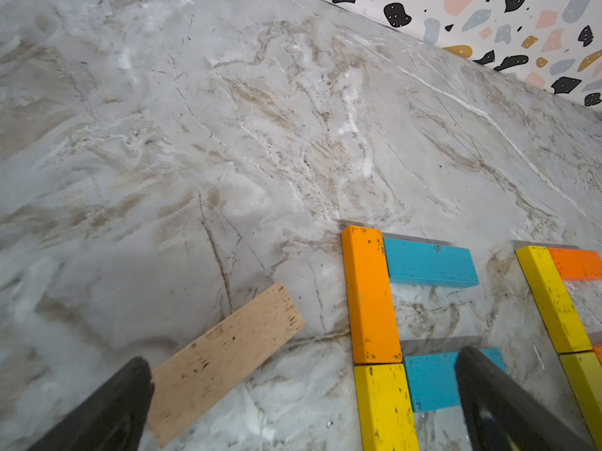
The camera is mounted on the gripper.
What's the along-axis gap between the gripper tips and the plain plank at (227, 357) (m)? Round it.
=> Close to 0.04 m.
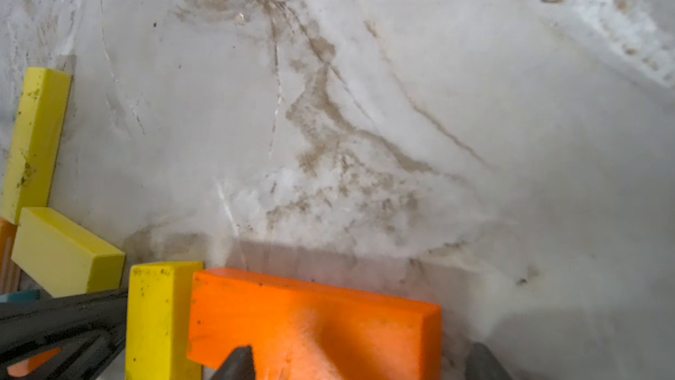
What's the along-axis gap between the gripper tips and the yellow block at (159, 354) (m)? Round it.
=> Close to 0.03 m.
